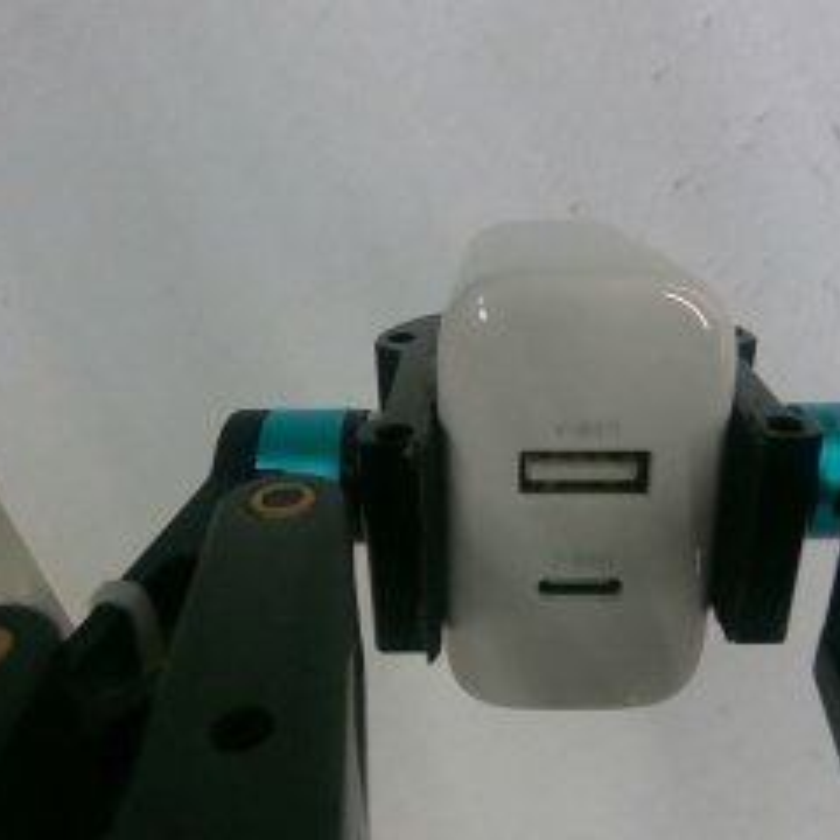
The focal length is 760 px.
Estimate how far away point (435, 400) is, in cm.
9.2
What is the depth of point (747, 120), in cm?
19.5
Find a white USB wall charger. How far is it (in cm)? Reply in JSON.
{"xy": [586, 362], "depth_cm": 8.3}
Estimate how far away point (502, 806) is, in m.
0.20
